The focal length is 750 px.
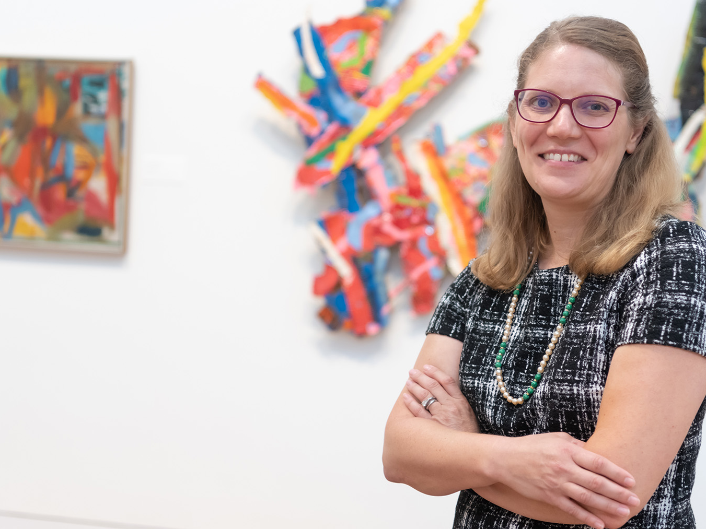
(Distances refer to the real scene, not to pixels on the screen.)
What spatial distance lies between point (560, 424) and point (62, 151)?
92.0 inches

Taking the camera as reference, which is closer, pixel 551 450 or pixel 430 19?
pixel 551 450

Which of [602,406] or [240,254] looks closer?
[602,406]

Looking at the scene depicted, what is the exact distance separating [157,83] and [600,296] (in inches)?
85.2

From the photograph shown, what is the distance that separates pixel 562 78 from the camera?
1.15m

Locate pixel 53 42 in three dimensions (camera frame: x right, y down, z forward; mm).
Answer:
(-1133, -841, 2906)

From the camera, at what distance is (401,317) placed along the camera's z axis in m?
2.67

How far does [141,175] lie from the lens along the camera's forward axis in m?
2.84

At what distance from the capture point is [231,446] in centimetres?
279

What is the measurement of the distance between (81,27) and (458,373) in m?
2.26

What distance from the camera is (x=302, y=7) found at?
107 inches

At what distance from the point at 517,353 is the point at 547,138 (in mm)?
346

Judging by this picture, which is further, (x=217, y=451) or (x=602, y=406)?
(x=217, y=451)

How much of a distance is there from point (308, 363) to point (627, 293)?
1.79 metres

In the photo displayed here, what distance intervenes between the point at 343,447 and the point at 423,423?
1.52m

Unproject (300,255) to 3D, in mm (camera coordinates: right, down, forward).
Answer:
(-189, -32, 2746)

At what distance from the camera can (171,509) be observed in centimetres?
284

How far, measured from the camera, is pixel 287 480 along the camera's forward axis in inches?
108

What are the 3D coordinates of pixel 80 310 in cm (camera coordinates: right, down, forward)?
(-103, 18, 290)

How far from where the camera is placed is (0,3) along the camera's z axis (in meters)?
2.95

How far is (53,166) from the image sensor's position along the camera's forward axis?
287 cm
